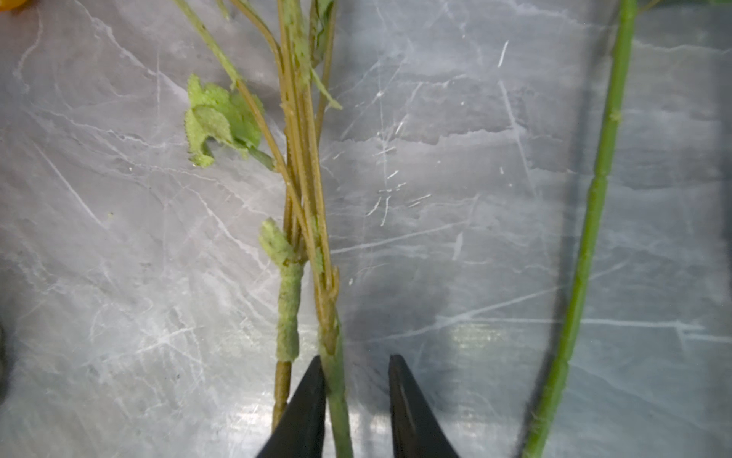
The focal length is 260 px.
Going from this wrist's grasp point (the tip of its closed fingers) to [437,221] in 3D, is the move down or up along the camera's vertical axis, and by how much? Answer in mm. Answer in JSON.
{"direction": "up", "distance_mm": 51}

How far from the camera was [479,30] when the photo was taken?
0.385 feet

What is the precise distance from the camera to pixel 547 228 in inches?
4.23

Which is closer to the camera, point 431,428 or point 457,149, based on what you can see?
point 431,428

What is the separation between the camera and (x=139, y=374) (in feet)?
0.411

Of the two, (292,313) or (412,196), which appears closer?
(292,313)

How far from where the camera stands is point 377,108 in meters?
0.121

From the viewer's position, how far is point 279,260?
0.285ft

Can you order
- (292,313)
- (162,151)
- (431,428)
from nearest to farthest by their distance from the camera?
(431,428) < (292,313) < (162,151)

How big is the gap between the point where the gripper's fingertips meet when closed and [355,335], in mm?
20

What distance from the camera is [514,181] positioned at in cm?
11.1

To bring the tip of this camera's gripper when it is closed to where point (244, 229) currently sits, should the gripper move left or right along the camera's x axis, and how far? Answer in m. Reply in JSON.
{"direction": "left", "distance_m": 0.053}

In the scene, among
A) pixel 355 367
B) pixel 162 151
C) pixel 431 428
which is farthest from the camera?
pixel 162 151

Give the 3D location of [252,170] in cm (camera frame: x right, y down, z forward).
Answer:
(-5.1, -2.3, 12.6)

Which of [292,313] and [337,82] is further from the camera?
[337,82]

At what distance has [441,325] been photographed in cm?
11.0

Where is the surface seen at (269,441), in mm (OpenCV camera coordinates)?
(-20, 48, 60)

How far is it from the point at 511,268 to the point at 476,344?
33 millimetres

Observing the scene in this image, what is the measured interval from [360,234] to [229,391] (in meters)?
0.091

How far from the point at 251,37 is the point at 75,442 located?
0.209m

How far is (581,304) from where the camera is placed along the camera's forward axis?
10.2 centimetres

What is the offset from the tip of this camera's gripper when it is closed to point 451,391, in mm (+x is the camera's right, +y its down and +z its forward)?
(40, 16, 13)

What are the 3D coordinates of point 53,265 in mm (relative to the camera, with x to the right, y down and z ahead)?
(-161, 22, 136)

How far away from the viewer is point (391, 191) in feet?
0.383

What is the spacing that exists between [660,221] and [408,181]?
10.1 cm

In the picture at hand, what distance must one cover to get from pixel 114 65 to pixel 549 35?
0.725ft

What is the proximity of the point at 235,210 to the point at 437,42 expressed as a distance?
121 mm
